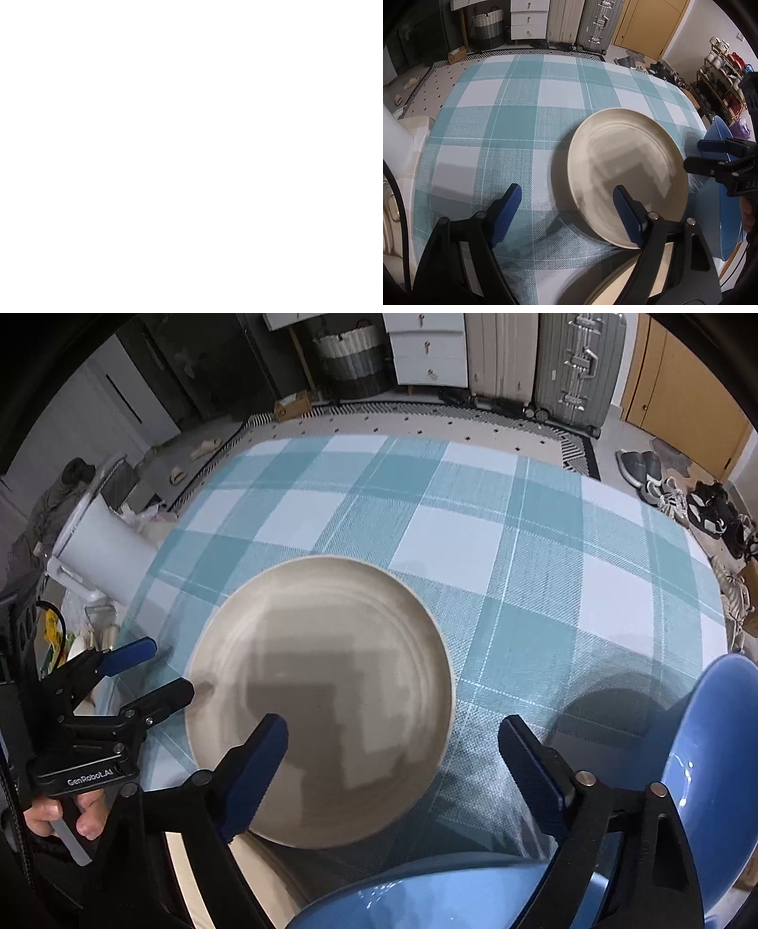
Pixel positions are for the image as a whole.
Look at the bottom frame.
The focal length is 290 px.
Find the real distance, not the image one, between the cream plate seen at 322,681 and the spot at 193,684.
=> 0.12 m
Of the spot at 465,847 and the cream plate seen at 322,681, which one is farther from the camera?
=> The cream plate seen at 322,681
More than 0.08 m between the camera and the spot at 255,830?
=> Yes
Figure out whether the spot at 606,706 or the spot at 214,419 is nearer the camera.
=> The spot at 606,706
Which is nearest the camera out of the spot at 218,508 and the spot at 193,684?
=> The spot at 193,684
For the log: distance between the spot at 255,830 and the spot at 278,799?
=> 0.03 m
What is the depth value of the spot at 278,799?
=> 0.18 m
